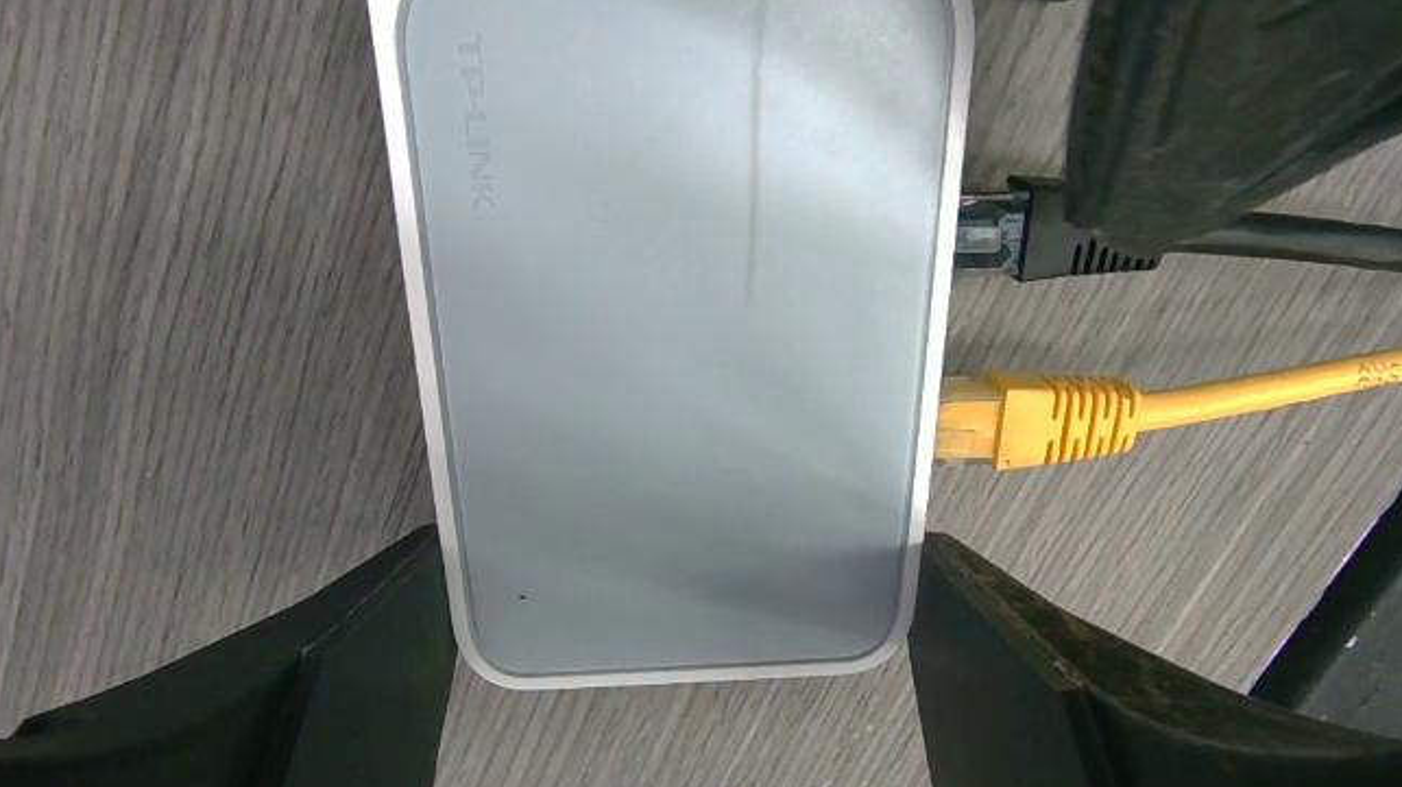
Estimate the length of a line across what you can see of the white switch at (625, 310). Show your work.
Physical span ≈ 6.9 cm
Edge pixels: (410, 312), (947, 308)
Apparent span = √((947 − 410)² + (312 − 308)²) = 537 px
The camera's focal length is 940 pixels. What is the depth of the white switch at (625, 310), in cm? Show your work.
Depth = focal length × physical span / apparent span = 940 × 6.9 / 537 = 12.1 cm
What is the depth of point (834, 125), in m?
0.112
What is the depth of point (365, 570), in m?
0.122
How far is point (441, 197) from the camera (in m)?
0.112
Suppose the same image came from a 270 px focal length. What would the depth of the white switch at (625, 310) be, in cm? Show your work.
Depth = focal length × physical span / apparent span = 270 × 6.9 / 537 = 3.5 cm
